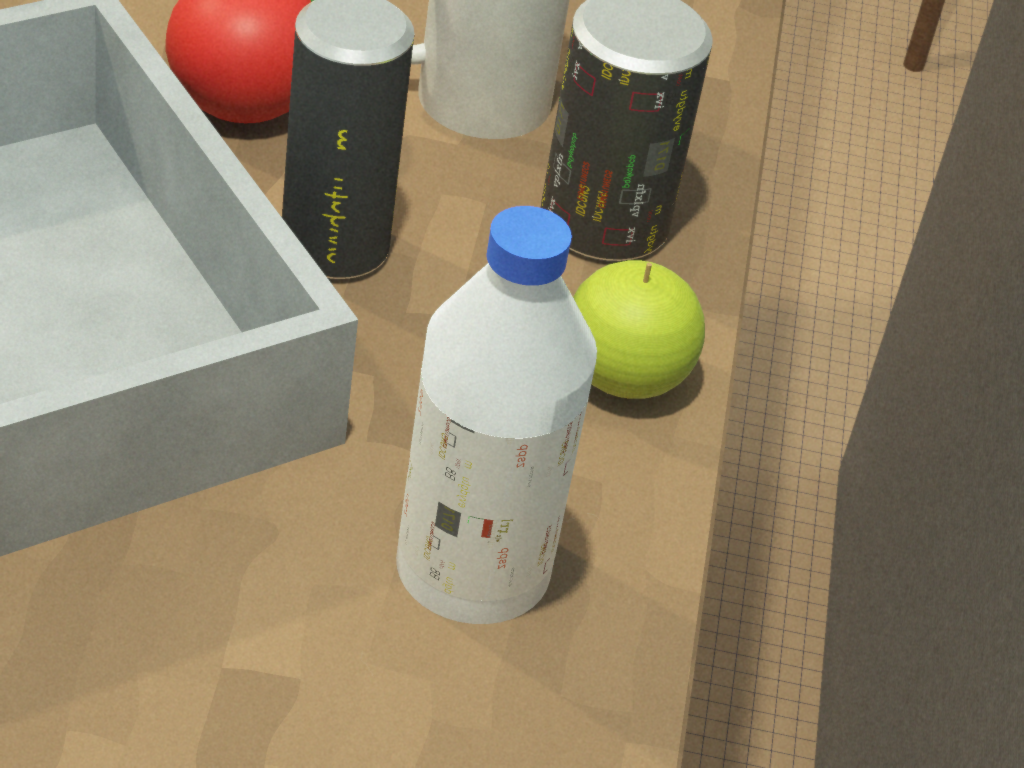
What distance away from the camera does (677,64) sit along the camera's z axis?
1.019m

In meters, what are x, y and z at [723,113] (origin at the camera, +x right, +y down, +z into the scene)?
(0.114, -0.146, 1.200)

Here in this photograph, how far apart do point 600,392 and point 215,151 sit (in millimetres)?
208

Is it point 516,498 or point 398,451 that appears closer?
point 516,498

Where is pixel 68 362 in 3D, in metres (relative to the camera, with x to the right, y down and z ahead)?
(-0.199, -0.010, 0.997)

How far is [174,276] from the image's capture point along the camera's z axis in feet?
3.434

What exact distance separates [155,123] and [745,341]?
1.508 meters

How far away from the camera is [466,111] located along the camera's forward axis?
114.8 centimetres

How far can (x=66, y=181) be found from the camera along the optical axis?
108.6 cm

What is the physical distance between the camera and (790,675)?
2.148 m

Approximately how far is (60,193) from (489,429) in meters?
0.335

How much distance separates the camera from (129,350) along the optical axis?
1.007m

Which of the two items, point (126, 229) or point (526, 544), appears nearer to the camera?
point (526, 544)

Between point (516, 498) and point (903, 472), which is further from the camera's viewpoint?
point (903, 472)

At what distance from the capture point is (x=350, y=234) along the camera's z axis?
1.040m

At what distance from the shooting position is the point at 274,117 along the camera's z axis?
1127 mm

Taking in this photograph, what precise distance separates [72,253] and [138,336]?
2.54 inches
